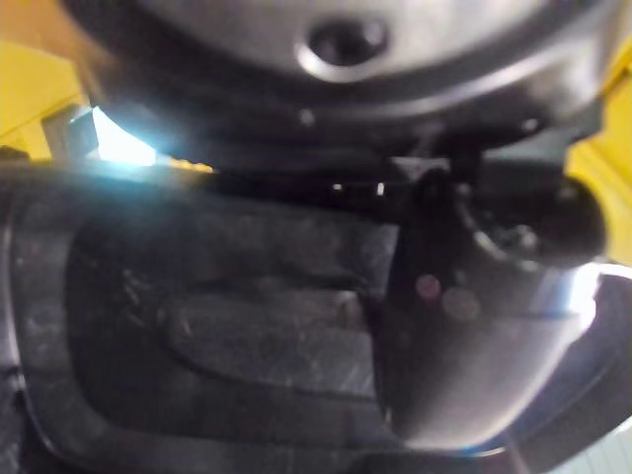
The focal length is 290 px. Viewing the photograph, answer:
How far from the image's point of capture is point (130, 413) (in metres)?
0.114

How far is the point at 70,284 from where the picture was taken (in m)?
0.102

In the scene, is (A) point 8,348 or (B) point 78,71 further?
(A) point 8,348

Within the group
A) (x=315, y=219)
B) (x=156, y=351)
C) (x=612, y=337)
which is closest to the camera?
(x=315, y=219)

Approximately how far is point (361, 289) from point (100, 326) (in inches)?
3.73

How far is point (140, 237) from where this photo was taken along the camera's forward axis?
0.313 ft

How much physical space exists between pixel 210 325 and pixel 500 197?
10.0cm

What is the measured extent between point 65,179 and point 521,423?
25.6 centimetres

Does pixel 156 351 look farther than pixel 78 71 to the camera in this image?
Yes

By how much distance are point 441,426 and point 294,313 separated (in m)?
0.057

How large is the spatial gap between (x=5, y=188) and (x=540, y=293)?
133 mm

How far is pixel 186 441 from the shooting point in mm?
118

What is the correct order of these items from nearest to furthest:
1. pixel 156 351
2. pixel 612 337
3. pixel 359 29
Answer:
pixel 359 29 < pixel 156 351 < pixel 612 337

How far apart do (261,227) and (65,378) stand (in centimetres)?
9.5

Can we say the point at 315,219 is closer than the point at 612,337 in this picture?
Yes

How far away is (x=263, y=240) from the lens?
0.091 metres

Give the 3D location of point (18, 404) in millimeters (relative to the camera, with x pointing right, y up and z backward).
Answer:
(-109, -53, -100)

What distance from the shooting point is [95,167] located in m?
0.085

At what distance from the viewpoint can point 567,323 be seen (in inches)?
1.70

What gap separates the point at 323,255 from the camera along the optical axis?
91 mm

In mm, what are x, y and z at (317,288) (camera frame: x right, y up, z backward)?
(-4, -11, -94)

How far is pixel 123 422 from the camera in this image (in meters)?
0.115

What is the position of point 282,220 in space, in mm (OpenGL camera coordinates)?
(-14, 10, -90)
